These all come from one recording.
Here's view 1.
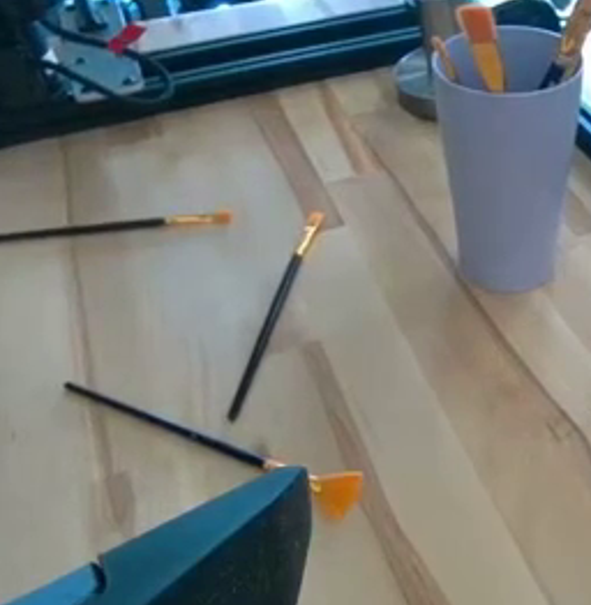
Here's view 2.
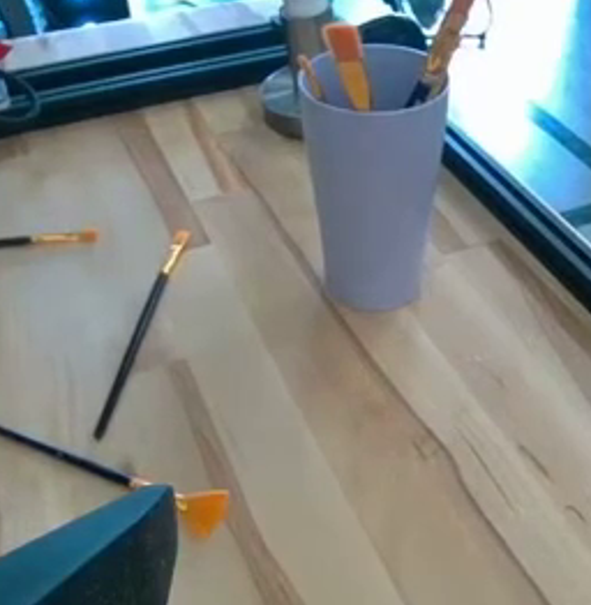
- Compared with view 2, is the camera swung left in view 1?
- Yes.
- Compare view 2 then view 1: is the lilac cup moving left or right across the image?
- Right.
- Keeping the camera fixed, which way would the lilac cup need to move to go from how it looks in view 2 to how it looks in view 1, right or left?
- Right.
